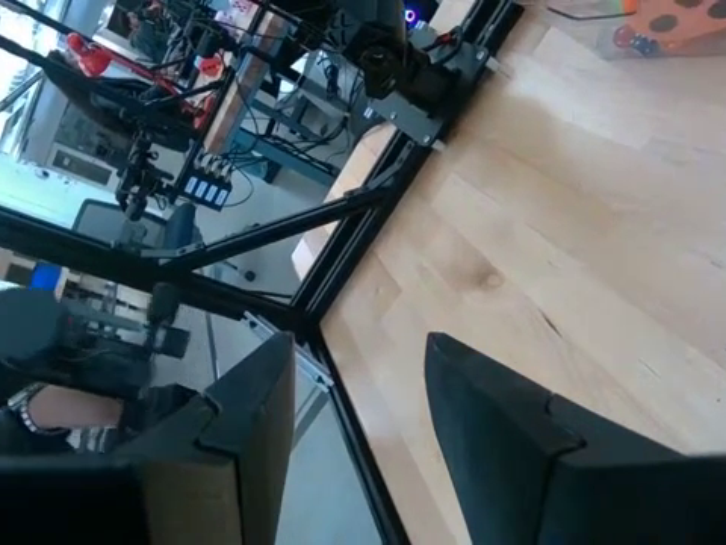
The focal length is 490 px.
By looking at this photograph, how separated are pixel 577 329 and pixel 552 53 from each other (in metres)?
0.29

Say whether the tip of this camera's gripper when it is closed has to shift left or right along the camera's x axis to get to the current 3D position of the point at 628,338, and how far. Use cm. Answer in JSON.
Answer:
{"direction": "right", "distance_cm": 18.2}

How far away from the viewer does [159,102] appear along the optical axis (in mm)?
1961

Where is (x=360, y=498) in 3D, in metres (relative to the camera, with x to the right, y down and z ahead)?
(-0.003, 0.234, 0.510)

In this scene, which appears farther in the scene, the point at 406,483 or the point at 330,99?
the point at 330,99

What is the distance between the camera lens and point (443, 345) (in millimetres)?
99

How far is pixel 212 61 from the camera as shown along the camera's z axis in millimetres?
1923

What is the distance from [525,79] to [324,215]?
269 mm

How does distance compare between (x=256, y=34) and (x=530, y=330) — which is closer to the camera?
(x=530, y=330)

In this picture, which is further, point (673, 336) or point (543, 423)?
point (673, 336)

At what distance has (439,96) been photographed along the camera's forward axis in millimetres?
583

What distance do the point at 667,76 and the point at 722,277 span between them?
171mm

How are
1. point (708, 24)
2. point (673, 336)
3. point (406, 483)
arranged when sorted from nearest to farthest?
point (673, 336) → point (708, 24) → point (406, 483)

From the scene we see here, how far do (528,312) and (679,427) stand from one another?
0.14m

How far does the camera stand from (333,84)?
2625mm

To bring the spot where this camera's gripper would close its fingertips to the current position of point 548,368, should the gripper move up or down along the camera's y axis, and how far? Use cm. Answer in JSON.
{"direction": "down", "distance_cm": 5.7}

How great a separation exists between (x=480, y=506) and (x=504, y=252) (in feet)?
1.34

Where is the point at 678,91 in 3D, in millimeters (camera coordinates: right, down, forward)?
(235, -136, 387)

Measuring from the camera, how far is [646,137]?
39.6 centimetres

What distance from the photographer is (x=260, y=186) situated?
3524 mm

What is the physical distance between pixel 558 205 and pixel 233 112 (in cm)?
151.4

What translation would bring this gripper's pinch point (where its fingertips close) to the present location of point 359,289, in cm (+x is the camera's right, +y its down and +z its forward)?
(-0.7, 0.5, 53.8)

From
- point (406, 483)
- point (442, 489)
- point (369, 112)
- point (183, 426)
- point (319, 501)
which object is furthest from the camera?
point (369, 112)

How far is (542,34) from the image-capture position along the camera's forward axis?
525 millimetres

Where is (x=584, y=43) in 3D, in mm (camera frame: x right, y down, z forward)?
(206, -214, 475)

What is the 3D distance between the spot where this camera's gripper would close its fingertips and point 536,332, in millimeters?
338

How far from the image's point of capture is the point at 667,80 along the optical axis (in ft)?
1.30
